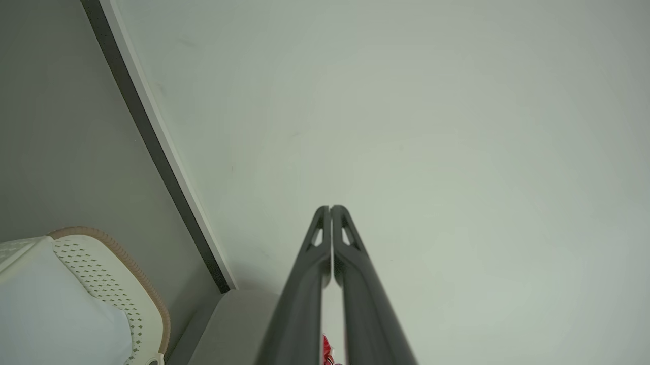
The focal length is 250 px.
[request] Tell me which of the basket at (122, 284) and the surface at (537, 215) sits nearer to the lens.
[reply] basket at (122, 284)
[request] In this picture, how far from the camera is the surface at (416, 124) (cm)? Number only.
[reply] 53.1
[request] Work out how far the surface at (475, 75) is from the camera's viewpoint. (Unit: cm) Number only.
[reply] 47.2
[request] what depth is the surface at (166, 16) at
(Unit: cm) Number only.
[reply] 45.7
